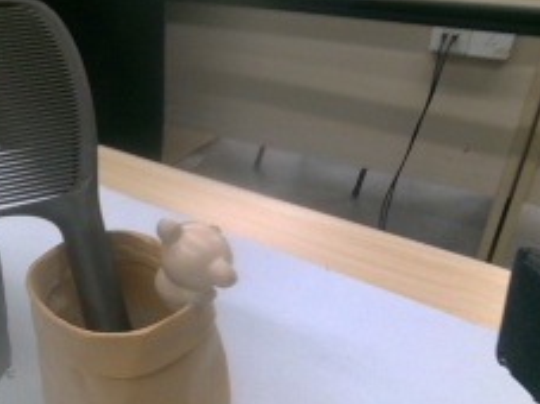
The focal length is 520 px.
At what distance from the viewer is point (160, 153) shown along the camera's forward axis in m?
1.390

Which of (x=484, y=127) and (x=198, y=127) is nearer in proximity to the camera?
(x=484, y=127)

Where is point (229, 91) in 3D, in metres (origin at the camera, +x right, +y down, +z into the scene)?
(-0.133, -0.349, 1.657)

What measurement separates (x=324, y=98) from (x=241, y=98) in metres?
0.280

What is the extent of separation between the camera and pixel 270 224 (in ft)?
1.424

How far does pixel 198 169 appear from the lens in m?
2.115

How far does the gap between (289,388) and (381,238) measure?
0.195 m

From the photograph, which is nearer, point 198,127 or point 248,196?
point 248,196

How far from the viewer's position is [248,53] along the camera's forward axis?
1.567 meters

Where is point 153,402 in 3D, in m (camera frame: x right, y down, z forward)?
(-0.043, 0.075, 0.185)

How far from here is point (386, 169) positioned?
150.9cm

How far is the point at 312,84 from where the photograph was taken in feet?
4.954

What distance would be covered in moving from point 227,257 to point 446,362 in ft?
0.502

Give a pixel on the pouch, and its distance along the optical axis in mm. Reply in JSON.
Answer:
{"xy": [134, 395], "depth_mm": 180}

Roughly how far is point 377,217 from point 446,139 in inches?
19.02

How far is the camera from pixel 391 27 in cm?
134.4

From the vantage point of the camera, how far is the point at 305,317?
0.301 metres

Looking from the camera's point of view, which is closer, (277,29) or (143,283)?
(143,283)
